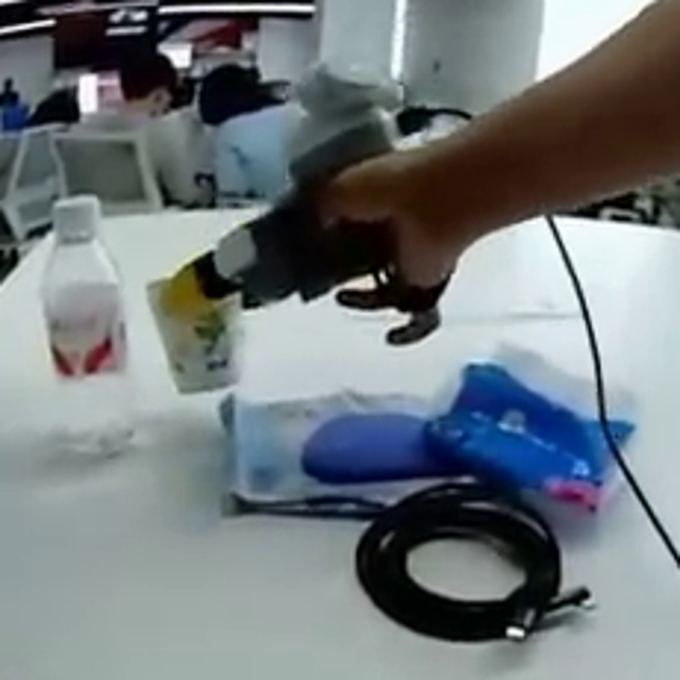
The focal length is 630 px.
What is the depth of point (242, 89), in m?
2.031
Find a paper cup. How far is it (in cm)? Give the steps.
Pixel: (201, 340)
Edges: (160, 337), (239, 337)
Apparent span = 239 − 160 = 79 px
True span ≈ 5.5 cm
Distance = focal length × true span / apparent span = 630 × 5.5 / 79 = 43.9 cm
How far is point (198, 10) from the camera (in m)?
5.094
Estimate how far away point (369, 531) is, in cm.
36.1
